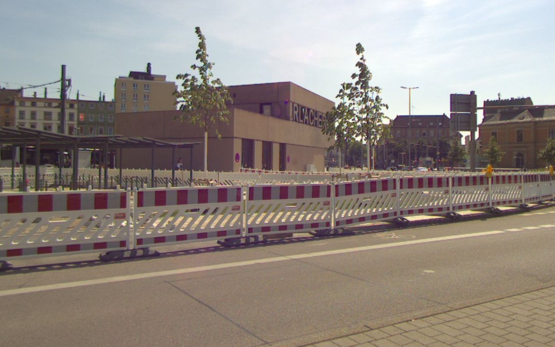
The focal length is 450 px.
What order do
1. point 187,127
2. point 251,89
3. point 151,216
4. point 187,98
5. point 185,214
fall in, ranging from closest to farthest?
point 151,216 < point 185,214 < point 187,98 < point 187,127 < point 251,89

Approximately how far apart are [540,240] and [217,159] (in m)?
20.5

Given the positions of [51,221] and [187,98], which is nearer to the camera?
[51,221]

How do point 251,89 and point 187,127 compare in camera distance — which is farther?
point 251,89

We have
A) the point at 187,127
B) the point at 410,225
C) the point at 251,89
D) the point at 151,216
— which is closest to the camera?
the point at 410,225

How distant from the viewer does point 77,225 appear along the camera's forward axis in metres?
10.8

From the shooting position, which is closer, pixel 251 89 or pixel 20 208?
pixel 20 208

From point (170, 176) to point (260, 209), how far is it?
15.3 m

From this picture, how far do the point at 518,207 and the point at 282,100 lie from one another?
22.6 m

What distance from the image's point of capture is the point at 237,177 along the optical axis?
77.4 ft

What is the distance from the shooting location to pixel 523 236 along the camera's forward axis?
903 cm

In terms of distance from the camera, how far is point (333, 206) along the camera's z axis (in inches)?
567

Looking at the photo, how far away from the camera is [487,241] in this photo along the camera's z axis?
8276mm

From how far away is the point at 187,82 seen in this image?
47.6ft

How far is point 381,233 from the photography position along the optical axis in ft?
30.9

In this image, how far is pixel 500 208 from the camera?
13.9m

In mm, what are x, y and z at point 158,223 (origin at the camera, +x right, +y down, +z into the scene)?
(-2696, 1089, 10229)

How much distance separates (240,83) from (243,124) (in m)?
9.27

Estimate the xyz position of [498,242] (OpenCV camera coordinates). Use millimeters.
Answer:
(3870, 1161, 8205)

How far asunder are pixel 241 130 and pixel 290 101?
29.6 feet

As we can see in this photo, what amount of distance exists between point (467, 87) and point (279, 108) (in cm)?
1343

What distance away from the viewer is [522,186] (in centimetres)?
1544

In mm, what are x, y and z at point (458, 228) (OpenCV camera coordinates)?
(3881, 1137, 10006)
